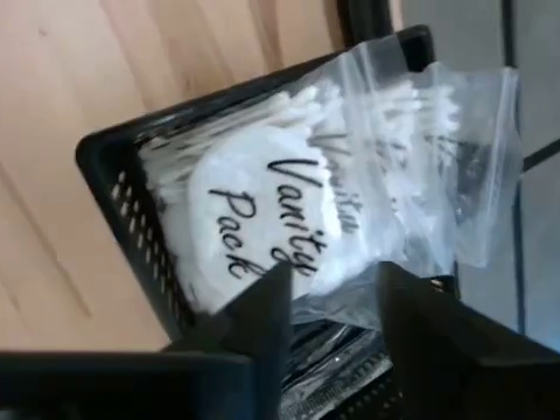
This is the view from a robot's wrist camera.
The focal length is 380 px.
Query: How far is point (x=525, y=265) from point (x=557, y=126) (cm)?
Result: about 64.8 centimetres
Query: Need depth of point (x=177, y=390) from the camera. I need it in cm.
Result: about 3.7 centimetres
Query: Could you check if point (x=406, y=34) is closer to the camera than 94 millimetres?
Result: no
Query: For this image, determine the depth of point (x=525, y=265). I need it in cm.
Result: about 173.0 centimetres
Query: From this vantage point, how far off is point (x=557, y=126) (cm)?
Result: about 152.0 centimetres
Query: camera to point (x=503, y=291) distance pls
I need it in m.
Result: about 1.715 metres
